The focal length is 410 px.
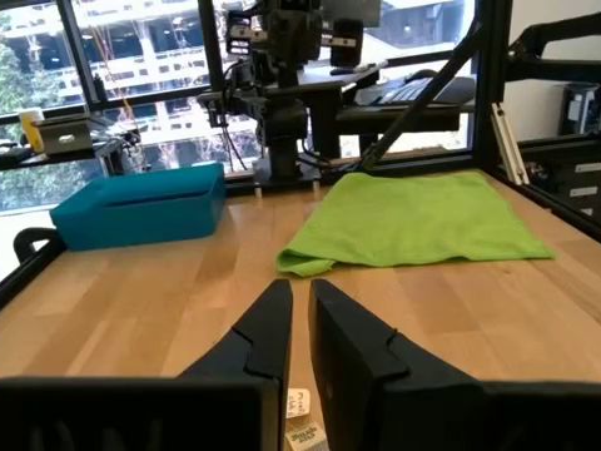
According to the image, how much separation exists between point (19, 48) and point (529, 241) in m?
3.280

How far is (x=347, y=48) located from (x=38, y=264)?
0.538 meters

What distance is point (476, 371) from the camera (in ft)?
1.048

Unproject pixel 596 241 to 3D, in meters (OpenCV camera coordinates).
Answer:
(0.338, 0.018, 0.492)

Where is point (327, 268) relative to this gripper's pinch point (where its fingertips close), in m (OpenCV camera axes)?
(0.029, 0.030, 0.368)

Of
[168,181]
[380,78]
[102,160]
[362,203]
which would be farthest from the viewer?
[102,160]

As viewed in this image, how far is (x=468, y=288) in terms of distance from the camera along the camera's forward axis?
424 mm

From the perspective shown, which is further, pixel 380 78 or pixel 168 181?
pixel 380 78

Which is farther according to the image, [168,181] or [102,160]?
[102,160]

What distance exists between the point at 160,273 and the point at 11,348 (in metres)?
0.181

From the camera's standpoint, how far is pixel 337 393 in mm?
82

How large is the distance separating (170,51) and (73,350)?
2.804 m

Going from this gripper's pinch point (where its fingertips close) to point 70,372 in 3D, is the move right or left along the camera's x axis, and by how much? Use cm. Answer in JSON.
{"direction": "left", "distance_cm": 21.2}

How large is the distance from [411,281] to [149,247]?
375mm

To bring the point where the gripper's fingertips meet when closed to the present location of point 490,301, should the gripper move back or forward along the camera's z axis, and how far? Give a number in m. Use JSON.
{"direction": "forward", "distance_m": 0.291}

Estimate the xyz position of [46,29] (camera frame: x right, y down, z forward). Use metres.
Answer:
(-1.721, -1.331, 2.601)

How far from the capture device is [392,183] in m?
0.716

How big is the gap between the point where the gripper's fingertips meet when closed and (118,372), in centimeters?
31.1

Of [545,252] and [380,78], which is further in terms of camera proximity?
[380,78]

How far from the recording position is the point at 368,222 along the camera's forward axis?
0.578 meters

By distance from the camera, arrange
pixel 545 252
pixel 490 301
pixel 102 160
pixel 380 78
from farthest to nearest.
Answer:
pixel 102 160 → pixel 380 78 → pixel 545 252 → pixel 490 301

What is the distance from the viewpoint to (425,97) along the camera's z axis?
2.458 ft

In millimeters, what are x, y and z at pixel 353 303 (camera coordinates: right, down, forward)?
(11, 16, 86)

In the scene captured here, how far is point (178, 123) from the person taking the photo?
288.3 cm

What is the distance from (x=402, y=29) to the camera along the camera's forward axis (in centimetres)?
270.9

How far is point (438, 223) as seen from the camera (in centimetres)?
55.7

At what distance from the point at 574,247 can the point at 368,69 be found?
3.287 feet
